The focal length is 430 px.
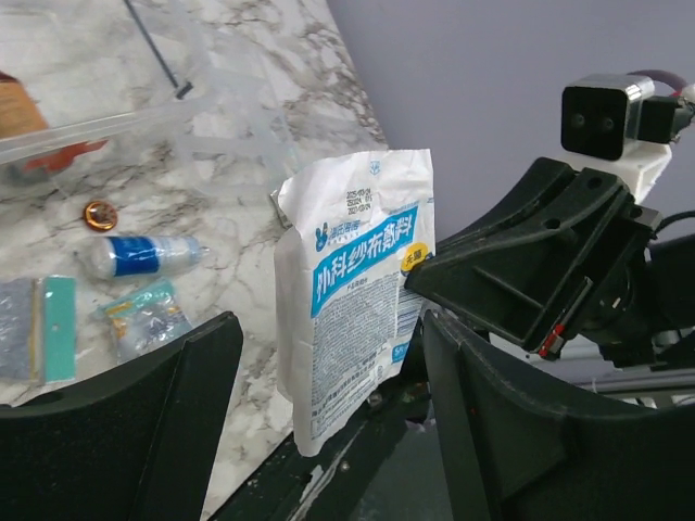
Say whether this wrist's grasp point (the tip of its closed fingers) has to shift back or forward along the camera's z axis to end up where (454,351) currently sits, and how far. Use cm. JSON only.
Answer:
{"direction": "back", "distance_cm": 4.4}

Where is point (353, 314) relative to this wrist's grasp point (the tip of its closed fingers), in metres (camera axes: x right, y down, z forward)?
(0.008, 0.001, 0.020)

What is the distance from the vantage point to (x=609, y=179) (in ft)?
0.70

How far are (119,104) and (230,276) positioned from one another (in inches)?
7.62

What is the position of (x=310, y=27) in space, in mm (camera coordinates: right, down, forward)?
(-68, -392, 695)

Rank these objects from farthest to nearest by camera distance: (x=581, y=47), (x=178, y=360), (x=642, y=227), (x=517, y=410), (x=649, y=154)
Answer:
1. (x=581, y=47)
2. (x=649, y=154)
3. (x=642, y=227)
4. (x=178, y=360)
5. (x=517, y=410)

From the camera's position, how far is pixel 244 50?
0.56 m

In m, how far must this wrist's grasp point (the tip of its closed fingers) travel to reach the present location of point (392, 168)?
0.07

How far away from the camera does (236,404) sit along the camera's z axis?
1.352 feet

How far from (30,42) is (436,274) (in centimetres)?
39.1

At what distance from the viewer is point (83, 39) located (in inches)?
15.23

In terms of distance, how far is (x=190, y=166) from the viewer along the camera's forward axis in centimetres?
44.2

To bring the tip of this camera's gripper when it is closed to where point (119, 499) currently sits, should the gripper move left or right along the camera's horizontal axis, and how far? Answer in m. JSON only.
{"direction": "left", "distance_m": 0.032}

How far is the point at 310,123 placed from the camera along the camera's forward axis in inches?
24.58

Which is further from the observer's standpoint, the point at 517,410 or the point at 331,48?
the point at 331,48

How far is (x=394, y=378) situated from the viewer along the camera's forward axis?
59.7 cm

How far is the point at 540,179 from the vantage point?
23.9 centimetres

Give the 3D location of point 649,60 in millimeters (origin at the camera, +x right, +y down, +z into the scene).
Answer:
(423, -292, 597)

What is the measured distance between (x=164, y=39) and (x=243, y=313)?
1.015 feet

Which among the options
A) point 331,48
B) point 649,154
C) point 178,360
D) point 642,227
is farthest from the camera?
point 331,48

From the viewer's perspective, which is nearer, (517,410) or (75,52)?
(517,410)

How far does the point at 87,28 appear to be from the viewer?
393mm

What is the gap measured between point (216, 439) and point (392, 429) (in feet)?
1.65

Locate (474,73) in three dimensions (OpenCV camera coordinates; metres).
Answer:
(0.208, -0.328, 0.718)

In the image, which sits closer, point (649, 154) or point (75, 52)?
point (649, 154)

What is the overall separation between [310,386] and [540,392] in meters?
0.10
